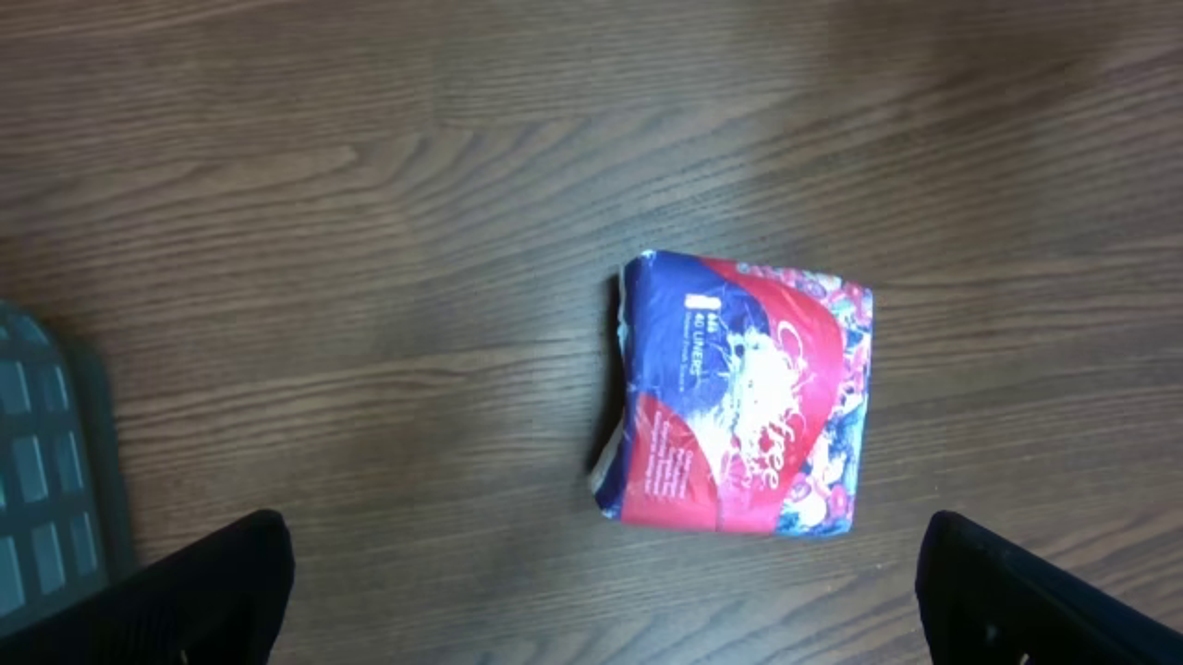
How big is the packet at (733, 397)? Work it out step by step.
True size: about 12.8 cm
Edges: (717, 529), (750, 267)
Size in the image = sqrt((750 - 717)^2 + (529 - 267)^2) = 264 px
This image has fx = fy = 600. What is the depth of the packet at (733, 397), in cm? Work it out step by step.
Distance = focal length * true size / size in the image = 600 * 12.8 / 264 = 29.1 cm
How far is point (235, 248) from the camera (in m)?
0.327
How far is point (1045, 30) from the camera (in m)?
0.376
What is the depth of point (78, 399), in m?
0.294
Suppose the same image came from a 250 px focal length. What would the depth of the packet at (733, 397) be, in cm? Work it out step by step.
Distance = focal length * true size / size in the image = 250 * 12.8 / 264 = 12.1 cm
